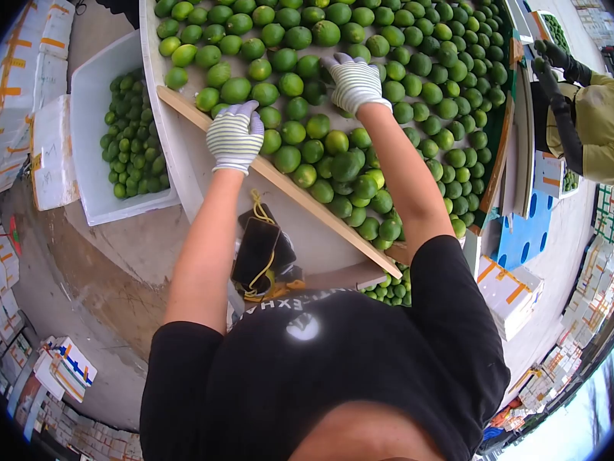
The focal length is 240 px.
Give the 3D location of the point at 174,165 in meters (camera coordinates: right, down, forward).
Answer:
(-0.256, -0.122, 0.391)

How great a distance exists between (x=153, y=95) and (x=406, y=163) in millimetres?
459

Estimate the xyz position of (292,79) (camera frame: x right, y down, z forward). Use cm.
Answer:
(-3.0, -28.7, 38.3)

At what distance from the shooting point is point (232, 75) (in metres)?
0.388

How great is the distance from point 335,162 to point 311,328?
13.02 inches

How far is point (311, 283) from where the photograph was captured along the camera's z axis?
780mm

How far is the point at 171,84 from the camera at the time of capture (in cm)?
35.4

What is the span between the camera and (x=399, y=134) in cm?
31.6

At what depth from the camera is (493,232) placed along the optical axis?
4.701 ft

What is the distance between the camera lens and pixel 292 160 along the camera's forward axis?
1.498 feet

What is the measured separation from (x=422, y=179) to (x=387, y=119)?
107 mm

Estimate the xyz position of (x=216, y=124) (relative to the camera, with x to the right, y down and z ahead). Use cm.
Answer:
(-15.3, -17.4, 34.5)

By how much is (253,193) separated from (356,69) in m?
0.326

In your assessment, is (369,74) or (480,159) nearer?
(369,74)

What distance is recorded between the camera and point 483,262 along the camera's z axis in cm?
147.2

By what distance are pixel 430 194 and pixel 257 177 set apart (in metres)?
0.367

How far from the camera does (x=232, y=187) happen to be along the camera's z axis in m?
0.353

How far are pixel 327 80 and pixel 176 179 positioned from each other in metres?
0.360

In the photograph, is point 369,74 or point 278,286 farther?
point 278,286

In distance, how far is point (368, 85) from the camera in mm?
323
